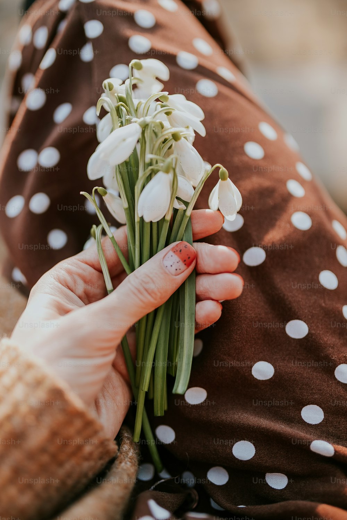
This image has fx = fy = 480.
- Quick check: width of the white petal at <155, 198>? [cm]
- ~1.2 centimeters
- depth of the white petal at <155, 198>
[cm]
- ~19.1 centimeters
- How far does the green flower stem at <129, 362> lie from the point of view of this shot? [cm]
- ~23.1 centimeters
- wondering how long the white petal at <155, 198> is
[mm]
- ~20 millimeters
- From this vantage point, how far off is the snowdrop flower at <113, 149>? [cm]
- ~19.4 centimeters
